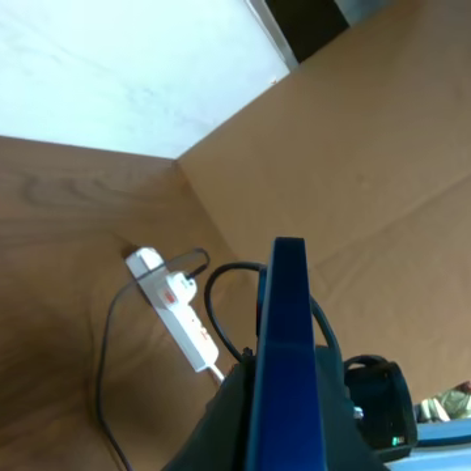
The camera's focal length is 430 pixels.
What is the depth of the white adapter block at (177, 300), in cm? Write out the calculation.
Actual size ≈ 20.7 cm
Endpoints: (143, 247), (215, 359)
Size in the image = sqrt((215 - 143)^2 + (359 - 247)^2) = 133 px
Depth = focal length * actual size / size in the image = 430 * 20.7 / 133 = 66.9 cm
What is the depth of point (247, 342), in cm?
87.2
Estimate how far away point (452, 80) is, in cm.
89.2
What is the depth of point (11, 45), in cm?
42.9
